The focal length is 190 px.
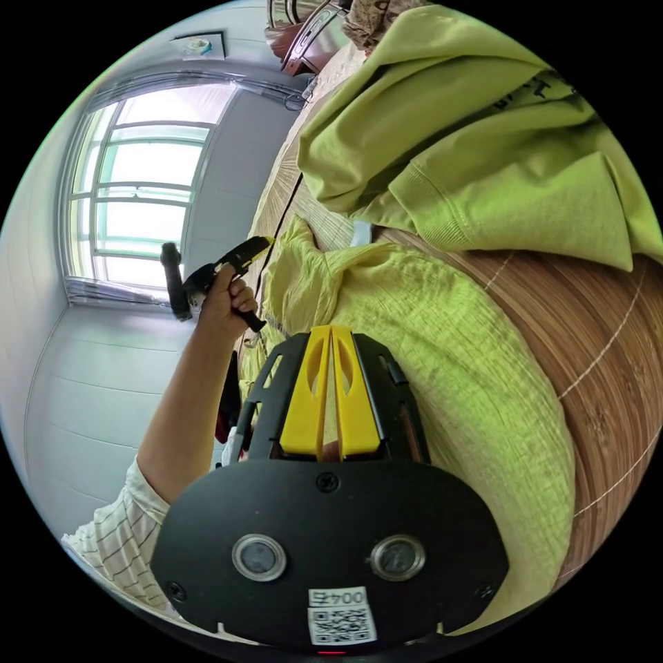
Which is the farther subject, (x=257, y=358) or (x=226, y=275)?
(x=257, y=358)

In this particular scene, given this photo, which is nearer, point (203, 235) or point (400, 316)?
point (400, 316)

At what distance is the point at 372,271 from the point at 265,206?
1.153 m

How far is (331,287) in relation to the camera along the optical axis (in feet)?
0.751

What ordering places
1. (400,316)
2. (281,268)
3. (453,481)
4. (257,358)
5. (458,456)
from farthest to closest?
(257,358)
(281,268)
(400,316)
(458,456)
(453,481)

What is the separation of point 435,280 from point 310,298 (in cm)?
18.2

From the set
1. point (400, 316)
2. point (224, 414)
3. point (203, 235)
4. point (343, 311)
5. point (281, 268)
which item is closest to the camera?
point (400, 316)

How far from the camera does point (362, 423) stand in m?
0.067

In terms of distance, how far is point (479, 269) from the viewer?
10.7 cm

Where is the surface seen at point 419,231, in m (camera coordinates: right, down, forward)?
(0.064, -0.079, 0.121)

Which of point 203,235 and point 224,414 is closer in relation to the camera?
point 224,414

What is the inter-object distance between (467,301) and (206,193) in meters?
2.707

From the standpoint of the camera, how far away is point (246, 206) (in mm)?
1866

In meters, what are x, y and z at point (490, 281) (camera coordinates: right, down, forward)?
(0.106, -0.038, 0.101)

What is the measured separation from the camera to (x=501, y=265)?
0.093m

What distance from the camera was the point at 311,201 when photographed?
0.377 meters

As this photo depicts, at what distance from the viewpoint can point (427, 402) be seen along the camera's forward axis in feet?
0.421

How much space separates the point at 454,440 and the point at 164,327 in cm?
340.6

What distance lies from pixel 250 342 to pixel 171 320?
283.2 centimetres

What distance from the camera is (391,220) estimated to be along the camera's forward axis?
17.1cm

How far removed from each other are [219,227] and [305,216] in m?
2.323

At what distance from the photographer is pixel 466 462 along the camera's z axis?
0.095 metres

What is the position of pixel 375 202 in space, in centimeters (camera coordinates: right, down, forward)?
(4.7, -15.2, 18.3)
